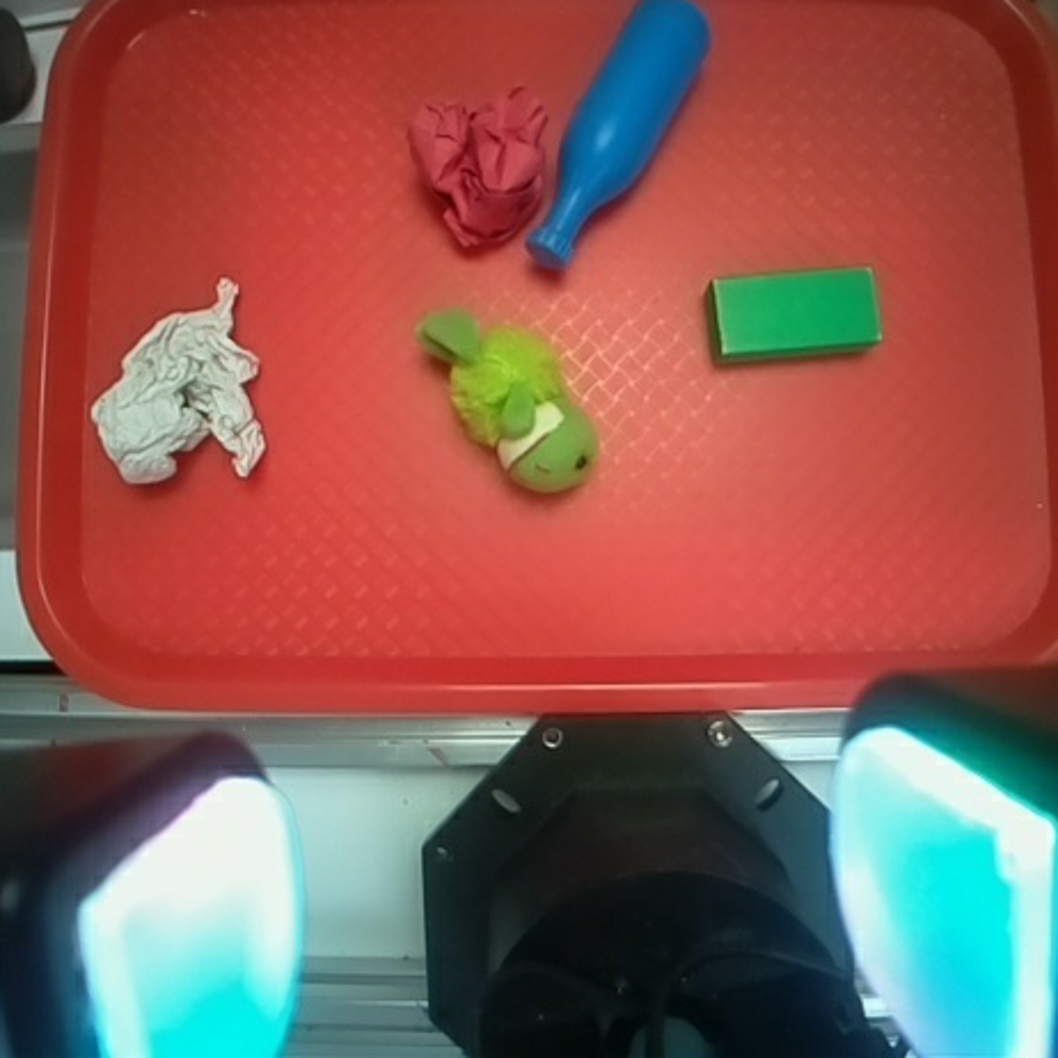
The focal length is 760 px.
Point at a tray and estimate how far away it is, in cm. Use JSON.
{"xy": [1020, 532], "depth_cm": 29.0}
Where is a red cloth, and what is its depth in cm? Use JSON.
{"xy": [477, 166], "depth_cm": 26.3}
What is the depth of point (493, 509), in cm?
28.6
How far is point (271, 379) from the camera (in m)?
0.286
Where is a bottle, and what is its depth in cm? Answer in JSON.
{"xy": [617, 127], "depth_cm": 26.8}
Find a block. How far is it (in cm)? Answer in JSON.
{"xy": [791, 312], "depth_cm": 27.9}
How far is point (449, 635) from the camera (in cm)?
28.3
